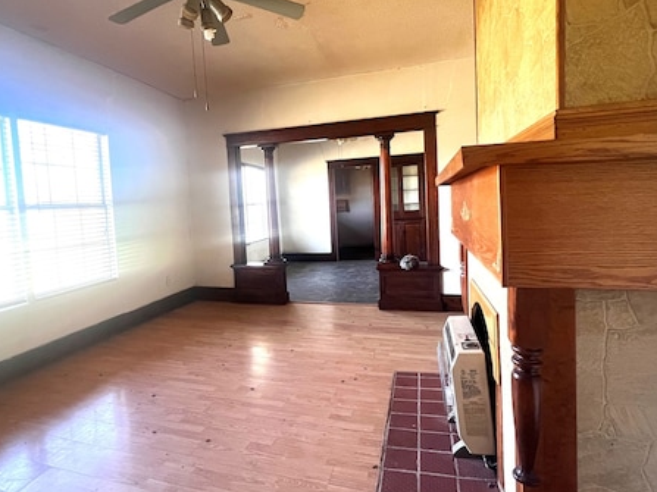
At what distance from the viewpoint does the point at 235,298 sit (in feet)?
15.2

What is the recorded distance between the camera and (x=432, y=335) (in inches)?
132

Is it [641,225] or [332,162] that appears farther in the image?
[332,162]

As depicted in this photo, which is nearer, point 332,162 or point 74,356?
point 74,356

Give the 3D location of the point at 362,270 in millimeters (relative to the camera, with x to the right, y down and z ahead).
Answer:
(579, 434, 6627)

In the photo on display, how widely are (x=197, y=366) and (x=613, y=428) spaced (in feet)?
8.35

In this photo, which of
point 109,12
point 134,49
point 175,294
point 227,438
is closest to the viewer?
point 227,438

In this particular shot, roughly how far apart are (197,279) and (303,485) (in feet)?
12.0

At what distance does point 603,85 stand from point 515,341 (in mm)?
643

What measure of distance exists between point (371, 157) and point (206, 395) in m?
5.63

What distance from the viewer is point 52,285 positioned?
2.87 meters

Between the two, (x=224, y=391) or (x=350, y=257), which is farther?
(x=350, y=257)

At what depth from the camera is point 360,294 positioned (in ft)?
16.1

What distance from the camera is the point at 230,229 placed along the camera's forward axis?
460 centimetres

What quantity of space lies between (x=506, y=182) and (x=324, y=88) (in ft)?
12.3

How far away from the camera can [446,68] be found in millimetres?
3809

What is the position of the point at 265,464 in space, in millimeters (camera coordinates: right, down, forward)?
(-316, 1041, 1710)

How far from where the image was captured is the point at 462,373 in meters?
1.55

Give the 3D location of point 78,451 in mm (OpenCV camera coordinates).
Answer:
(-1323, 1075, 1777)

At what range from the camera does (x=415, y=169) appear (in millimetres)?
6719

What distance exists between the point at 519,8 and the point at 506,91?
0.29m

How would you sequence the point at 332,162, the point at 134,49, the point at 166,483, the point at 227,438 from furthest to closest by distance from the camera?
the point at 332,162, the point at 134,49, the point at 227,438, the point at 166,483

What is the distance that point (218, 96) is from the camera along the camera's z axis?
434 centimetres
